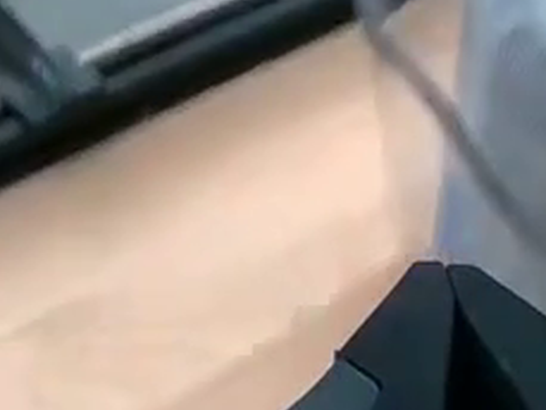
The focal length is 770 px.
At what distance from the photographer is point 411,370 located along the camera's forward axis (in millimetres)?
72

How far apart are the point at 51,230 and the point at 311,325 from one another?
8.9cm

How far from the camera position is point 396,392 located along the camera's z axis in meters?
0.068

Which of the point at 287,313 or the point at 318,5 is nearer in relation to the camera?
the point at 287,313

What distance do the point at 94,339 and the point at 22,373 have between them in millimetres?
20

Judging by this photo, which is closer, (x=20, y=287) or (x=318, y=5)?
(x=20, y=287)

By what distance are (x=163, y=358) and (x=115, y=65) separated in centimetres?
10.5

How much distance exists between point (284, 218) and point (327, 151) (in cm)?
3.0

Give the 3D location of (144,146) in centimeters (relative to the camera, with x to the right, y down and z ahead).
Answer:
(-4.3, -2.0, 27.0)

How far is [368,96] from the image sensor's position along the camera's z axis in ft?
0.896

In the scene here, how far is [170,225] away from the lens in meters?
0.250

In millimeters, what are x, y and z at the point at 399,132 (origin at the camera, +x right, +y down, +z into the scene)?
(44, -25, 262)

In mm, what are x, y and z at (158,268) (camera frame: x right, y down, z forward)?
(-33, 19, 241)

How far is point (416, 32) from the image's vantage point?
11.40 inches

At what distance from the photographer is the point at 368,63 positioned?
282mm

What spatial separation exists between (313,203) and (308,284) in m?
0.030

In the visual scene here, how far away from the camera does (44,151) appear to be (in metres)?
0.264

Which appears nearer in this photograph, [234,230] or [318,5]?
[234,230]

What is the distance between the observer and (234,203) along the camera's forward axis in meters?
0.252

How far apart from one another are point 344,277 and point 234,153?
0.061 metres

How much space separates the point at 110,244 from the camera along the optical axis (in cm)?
24.8
